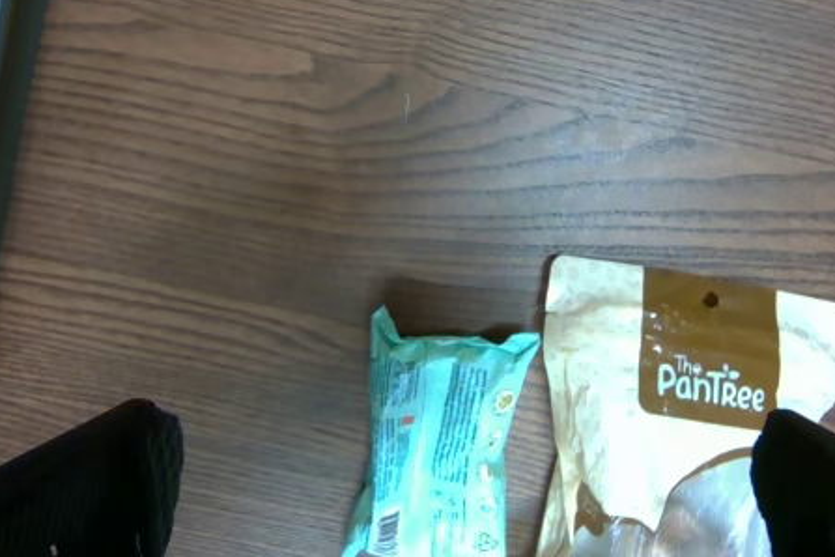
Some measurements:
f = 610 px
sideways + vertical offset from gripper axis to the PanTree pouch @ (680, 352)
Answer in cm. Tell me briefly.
Move 10.0cm right and 10.1cm down.

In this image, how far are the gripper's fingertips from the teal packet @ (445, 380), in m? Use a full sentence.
The distance separating the teal packet @ (445, 380) from the fingertips is 0.176m.

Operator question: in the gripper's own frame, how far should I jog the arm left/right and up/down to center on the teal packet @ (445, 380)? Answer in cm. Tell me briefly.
Move the gripper 0.7cm left and 10.8cm down.

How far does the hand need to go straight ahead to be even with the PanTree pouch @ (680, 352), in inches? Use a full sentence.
The approach depth from the fingertips to the PanTree pouch @ (680, 352) is about 5.9in.

